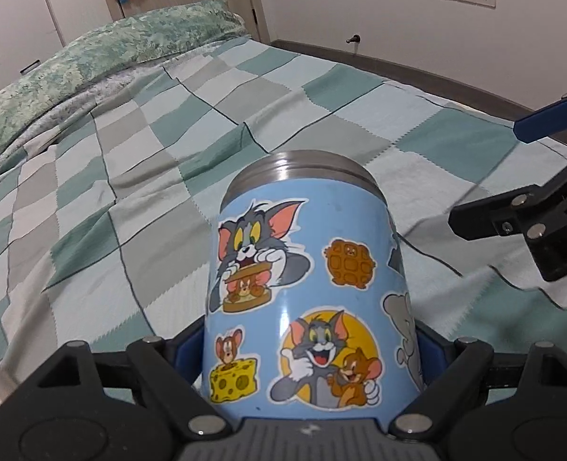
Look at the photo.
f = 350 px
**Tell me the depth offset from point (x=397, y=335) to point (x=415, y=71).**
137.0 cm

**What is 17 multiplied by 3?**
51.

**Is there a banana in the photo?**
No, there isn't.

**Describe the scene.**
A cylindrical object decorated with cartoon cat and mouse stickers, with a metallic-looking rim, is close to the camera between dark gripper parts. Behind it is a checked fabric surface, with a folded patterned cloth at the upper left and a plain pale wall beyond.

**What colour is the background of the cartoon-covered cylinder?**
Light blue.

**What depth would a depth sensor at the camera report for the blue cup at (x=309, y=298)?**
10.0 cm

